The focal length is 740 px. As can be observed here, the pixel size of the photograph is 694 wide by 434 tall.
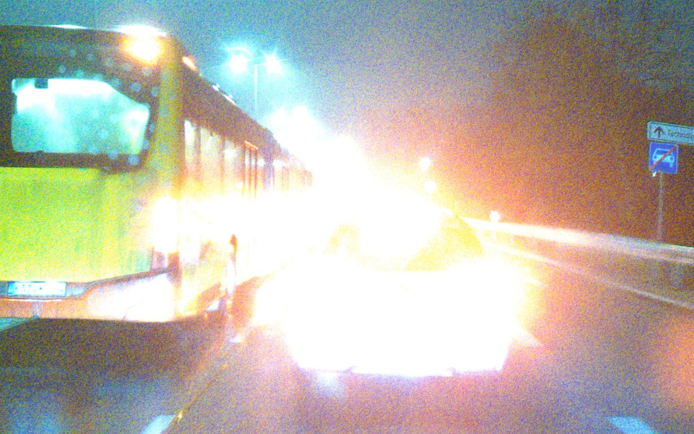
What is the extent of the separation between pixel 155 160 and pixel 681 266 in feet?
34.1

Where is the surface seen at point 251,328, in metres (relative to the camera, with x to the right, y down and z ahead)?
(-1.18, 1.32, 9.30)

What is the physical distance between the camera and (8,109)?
274 inches

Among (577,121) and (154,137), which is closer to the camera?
(154,137)

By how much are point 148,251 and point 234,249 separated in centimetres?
318

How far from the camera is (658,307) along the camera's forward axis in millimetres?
11335

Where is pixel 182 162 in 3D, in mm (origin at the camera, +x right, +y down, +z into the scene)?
(-1567, -495, 7169)

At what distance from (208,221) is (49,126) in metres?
1.76

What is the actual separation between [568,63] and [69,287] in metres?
23.8

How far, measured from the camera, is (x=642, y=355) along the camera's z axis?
776cm

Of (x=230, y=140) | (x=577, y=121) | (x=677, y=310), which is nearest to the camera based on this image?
(x=230, y=140)

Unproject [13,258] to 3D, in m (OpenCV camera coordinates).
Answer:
(-3.06, 0.36, 6.98)

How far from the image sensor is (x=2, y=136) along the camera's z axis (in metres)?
6.97

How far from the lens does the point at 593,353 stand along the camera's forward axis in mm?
7831

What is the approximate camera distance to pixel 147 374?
270 inches

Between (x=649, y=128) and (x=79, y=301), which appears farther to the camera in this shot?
(x=649, y=128)

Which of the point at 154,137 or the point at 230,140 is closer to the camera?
the point at 154,137

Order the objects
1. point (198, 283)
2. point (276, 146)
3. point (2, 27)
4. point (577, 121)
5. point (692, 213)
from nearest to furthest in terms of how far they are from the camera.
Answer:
point (2, 27)
point (198, 283)
point (276, 146)
point (577, 121)
point (692, 213)

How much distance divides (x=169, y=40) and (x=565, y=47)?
26.6 meters

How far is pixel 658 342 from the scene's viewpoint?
328 inches

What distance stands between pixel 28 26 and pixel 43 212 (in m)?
1.63

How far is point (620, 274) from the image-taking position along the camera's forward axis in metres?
16.0

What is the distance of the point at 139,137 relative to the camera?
23.1 ft
